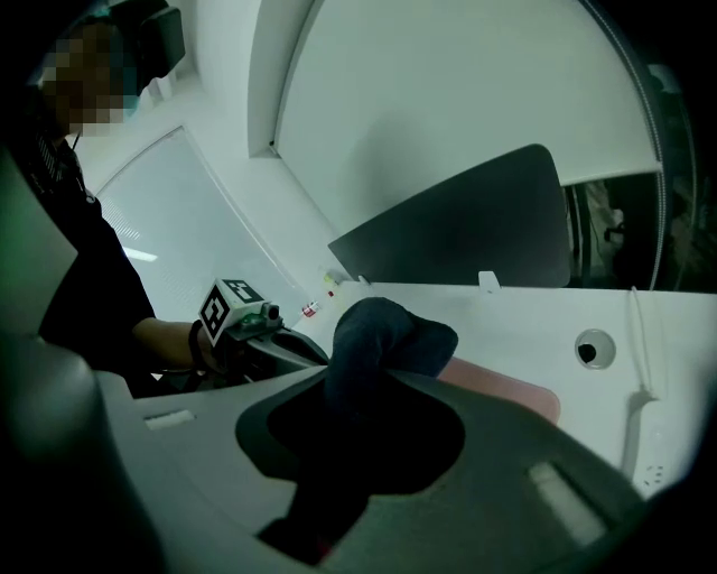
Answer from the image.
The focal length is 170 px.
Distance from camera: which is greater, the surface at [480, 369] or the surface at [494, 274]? The surface at [494, 274]
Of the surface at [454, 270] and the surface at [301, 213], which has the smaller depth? The surface at [454, 270]
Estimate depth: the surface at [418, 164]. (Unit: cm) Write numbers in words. Forty-one centimetres
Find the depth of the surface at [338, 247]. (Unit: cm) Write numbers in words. Seventy-three centimetres
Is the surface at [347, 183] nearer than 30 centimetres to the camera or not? No
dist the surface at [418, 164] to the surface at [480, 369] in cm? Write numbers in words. Fifty-one centimetres
